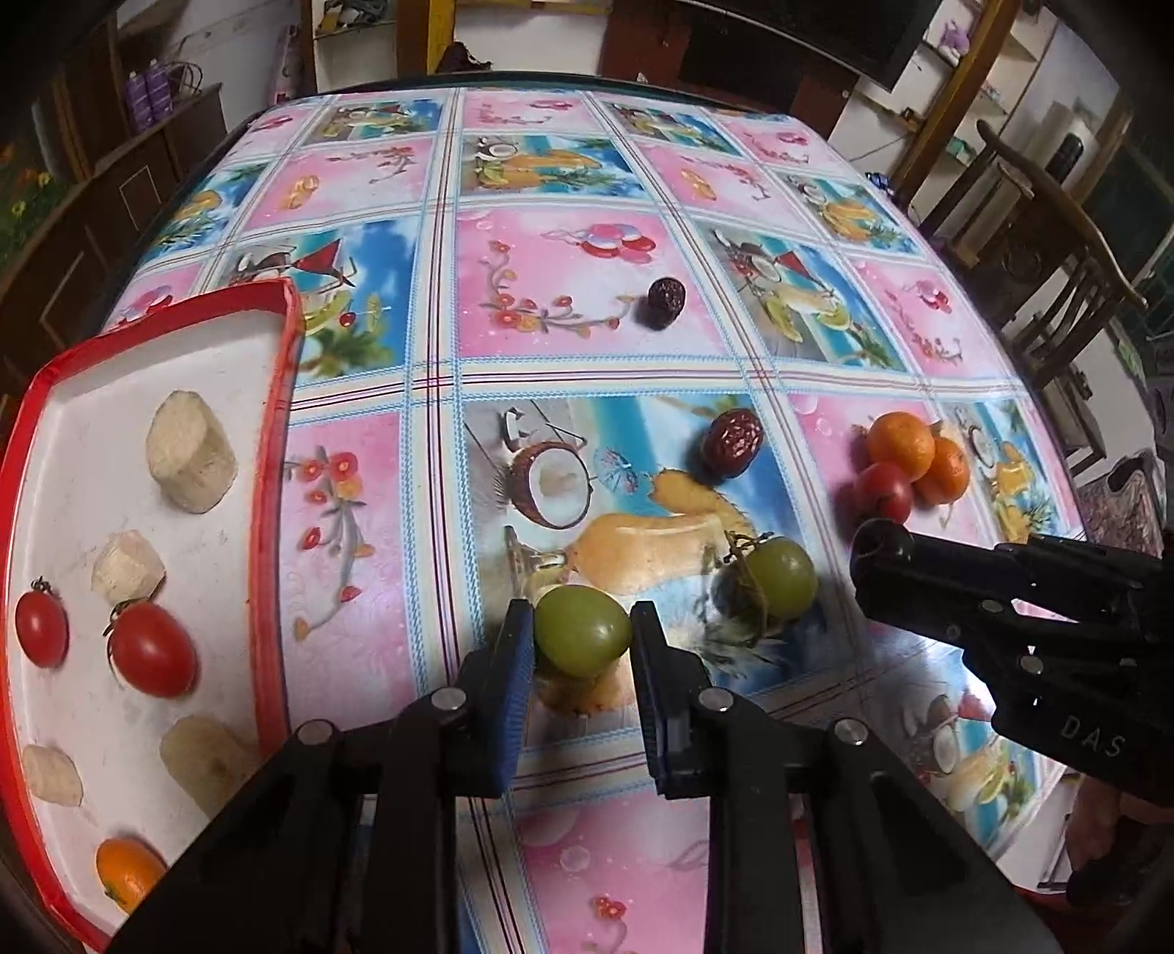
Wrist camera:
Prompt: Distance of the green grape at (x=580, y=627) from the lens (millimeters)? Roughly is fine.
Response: 112 mm.

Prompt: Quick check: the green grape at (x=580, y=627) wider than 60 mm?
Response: No.

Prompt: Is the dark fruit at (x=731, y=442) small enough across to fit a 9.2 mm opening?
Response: No.

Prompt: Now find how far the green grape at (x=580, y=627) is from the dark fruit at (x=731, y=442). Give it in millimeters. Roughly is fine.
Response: 87 mm.

